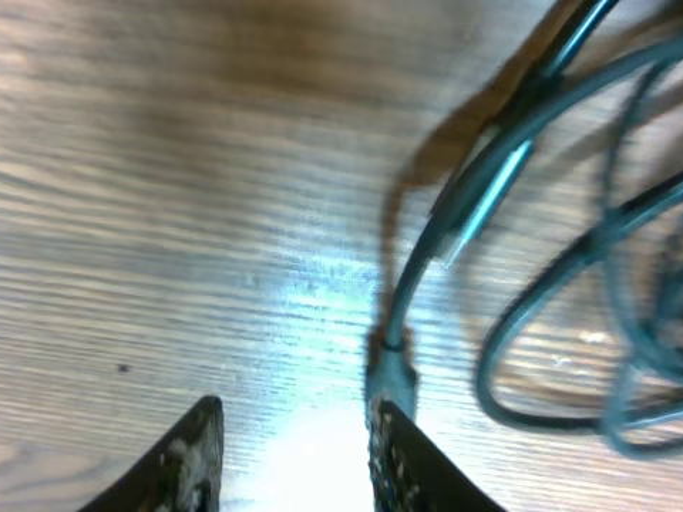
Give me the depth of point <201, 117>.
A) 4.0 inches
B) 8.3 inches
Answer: A) 4.0 inches
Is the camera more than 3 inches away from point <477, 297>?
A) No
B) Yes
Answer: B) Yes
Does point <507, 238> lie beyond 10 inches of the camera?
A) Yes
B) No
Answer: B) No
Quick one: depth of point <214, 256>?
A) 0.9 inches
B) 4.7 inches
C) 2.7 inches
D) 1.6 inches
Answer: B) 4.7 inches
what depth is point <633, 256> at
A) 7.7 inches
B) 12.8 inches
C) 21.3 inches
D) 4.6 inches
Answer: D) 4.6 inches
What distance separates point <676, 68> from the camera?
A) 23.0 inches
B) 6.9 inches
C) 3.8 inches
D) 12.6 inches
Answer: C) 3.8 inches
